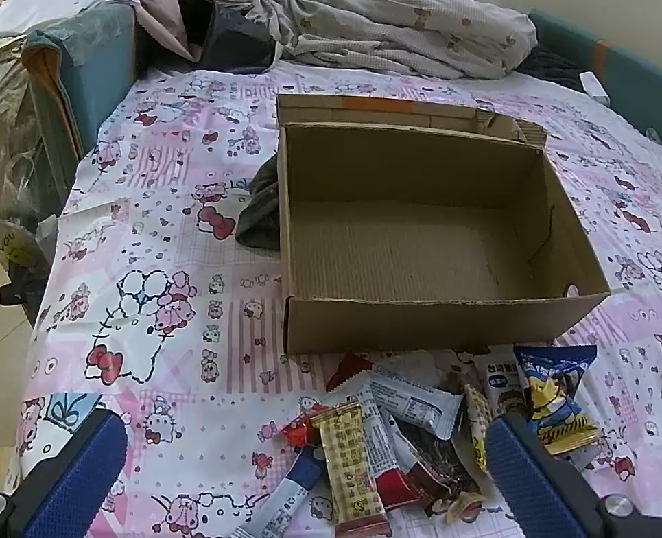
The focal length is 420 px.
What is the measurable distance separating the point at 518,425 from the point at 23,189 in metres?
0.790

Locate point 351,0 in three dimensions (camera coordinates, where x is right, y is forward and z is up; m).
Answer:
(0.070, 1.041, 0.774)

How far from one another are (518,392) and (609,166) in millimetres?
662

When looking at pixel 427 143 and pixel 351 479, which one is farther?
pixel 427 143

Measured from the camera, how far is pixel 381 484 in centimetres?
24.8

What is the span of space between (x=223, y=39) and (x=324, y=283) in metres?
0.789

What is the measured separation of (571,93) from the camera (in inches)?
43.51

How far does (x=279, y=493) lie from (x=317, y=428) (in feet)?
0.189

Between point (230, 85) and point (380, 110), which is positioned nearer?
point (380, 110)

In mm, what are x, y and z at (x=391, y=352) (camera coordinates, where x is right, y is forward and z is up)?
(52, 357, -71)

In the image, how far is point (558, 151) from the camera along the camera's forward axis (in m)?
0.725

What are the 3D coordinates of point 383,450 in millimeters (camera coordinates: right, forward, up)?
(37, 265, -121)

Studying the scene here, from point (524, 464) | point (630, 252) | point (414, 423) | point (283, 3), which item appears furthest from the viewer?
point (283, 3)

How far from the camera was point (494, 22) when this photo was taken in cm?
96.8

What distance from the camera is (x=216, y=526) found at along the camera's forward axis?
0.228 m

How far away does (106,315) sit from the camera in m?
0.359

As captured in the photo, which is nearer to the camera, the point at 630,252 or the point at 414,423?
the point at 414,423

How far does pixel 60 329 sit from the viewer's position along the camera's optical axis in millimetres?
344

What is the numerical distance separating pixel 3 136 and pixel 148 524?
781 mm

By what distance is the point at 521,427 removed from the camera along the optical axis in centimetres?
9.6

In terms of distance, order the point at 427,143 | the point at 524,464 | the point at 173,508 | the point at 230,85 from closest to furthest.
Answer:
the point at 524,464
the point at 173,508
the point at 427,143
the point at 230,85

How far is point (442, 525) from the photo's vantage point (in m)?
0.244

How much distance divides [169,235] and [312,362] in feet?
0.743
